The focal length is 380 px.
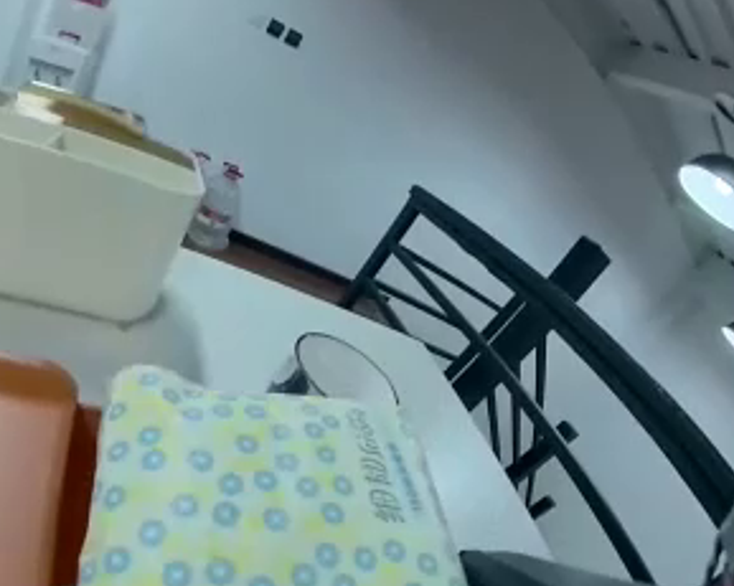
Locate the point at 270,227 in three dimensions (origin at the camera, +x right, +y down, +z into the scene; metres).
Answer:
(-0.650, -0.472, 2.641)

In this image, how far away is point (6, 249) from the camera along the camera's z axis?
188 mm

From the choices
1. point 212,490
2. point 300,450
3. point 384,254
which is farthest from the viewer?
point 384,254

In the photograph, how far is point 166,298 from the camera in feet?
1.12

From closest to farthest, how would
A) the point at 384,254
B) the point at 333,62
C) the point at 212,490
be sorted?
the point at 212,490 < the point at 384,254 < the point at 333,62

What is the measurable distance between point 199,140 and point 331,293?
1362mm

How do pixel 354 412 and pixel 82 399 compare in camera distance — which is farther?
pixel 82 399

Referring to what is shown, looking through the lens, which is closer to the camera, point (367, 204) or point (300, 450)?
point (300, 450)

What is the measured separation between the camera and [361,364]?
266mm

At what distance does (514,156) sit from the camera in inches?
115.22

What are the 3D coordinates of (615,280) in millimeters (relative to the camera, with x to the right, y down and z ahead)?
(2393, -205, 3620)

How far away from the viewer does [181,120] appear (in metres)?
2.16

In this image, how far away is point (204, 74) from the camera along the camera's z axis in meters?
2.10

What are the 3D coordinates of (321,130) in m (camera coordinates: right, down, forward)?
(-0.261, -1.054, 2.480)

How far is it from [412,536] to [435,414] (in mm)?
425

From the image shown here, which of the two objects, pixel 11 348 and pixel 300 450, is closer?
pixel 300 450

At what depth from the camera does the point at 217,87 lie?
2159 mm

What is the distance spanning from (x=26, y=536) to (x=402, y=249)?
148.5 cm

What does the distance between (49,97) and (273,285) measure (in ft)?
1.11

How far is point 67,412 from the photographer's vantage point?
11.6 centimetres

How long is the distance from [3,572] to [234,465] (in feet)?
0.27

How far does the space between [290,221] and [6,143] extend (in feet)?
8.42

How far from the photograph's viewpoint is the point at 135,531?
0.06m
